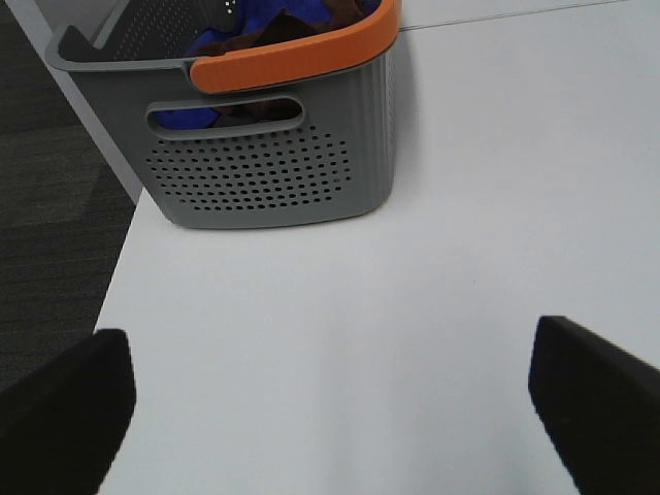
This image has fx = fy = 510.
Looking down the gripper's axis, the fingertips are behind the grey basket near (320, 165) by 31.1 centimeters.
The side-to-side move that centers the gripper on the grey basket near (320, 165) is 0.2 centimeters to the left.
